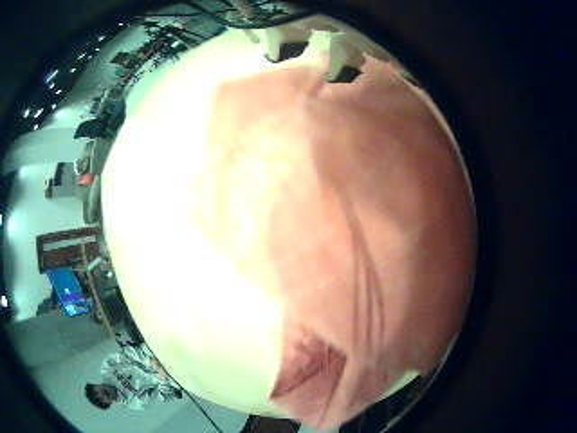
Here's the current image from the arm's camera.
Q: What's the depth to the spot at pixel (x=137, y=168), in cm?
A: 17.2 cm
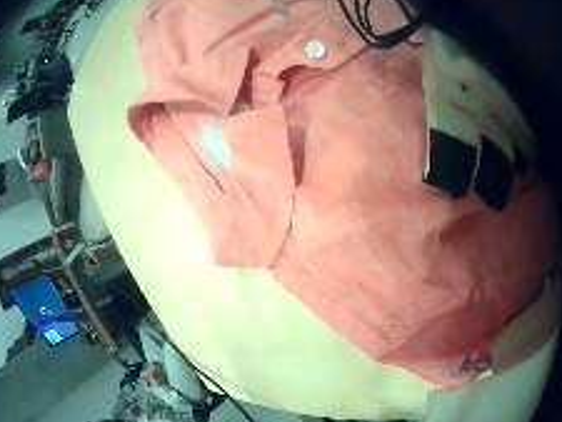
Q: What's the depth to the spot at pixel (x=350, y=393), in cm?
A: 13.1 cm
